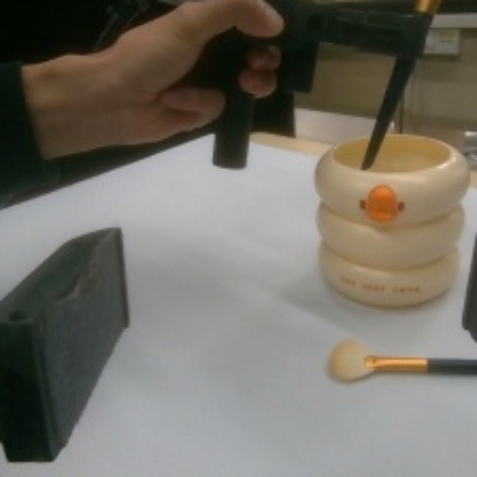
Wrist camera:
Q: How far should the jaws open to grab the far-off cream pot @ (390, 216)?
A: My estimate is 3.7 inches.
